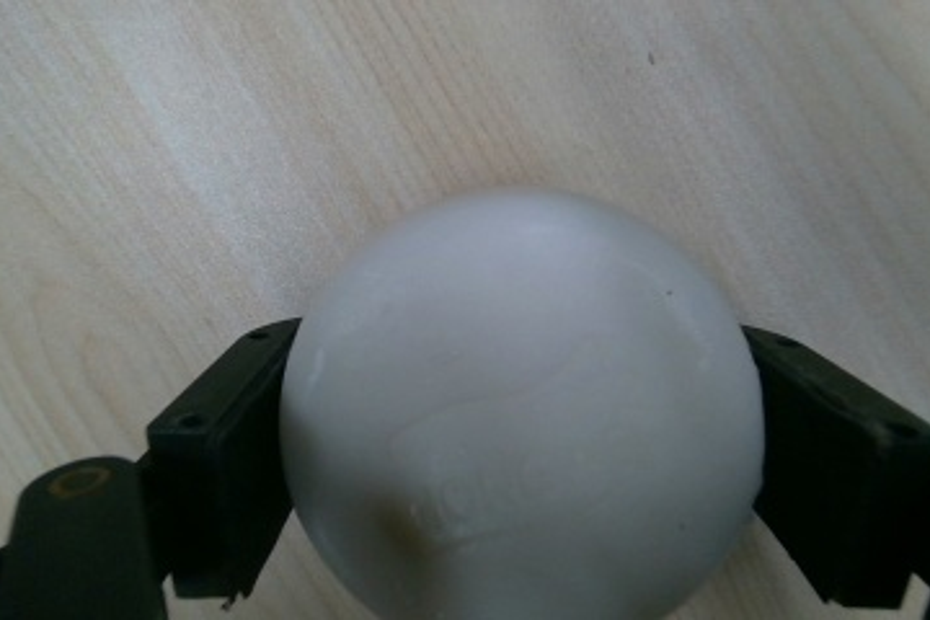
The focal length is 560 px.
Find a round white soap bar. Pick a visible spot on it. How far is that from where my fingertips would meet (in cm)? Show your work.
Where the fingertips would meet: pixel (500, 342), depth ≈ 11.2 cm
Round white soap bar: pixel (523, 443), depth ≈ 6.7 cm
Forward = object depth − fingertip depth = 6.7 − 11.2 = -4.5 cm
Right of the fingertips ≈ -0.1 cm
Down from the fingertips ≈ 0.9 cm
Total distance = √(forward² + right² + down²) = √((-4.5)² + (-0.1)² + 0.9²) = 4.6 cm
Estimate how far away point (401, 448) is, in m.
0.068
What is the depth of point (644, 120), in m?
0.098
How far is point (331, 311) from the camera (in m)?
0.074
